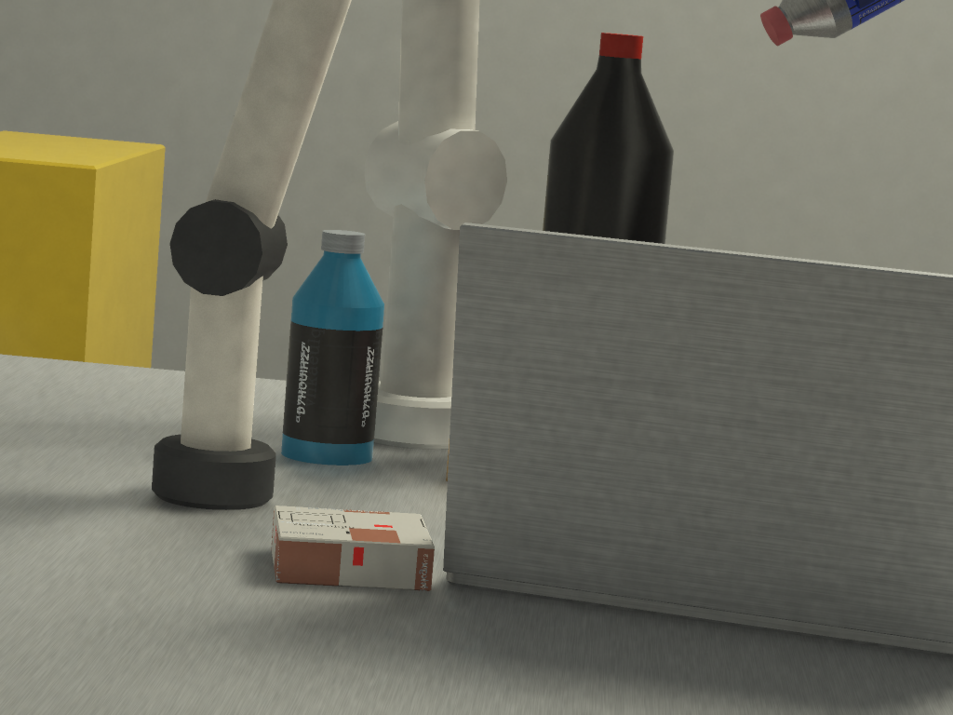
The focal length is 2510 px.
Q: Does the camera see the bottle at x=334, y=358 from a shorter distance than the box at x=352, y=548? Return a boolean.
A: false
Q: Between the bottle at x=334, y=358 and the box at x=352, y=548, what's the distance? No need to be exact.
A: approximately 0.4 m
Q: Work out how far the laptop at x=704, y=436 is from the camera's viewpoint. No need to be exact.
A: approximately 1.4 m
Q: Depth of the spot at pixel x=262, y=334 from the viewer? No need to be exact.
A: approximately 5.2 m
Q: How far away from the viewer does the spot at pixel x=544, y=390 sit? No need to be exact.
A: approximately 1.4 m
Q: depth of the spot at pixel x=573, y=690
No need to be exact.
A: approximately 1.2 m
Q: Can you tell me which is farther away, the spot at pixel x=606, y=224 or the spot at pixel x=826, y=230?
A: the spot at pixel x=826, y=230
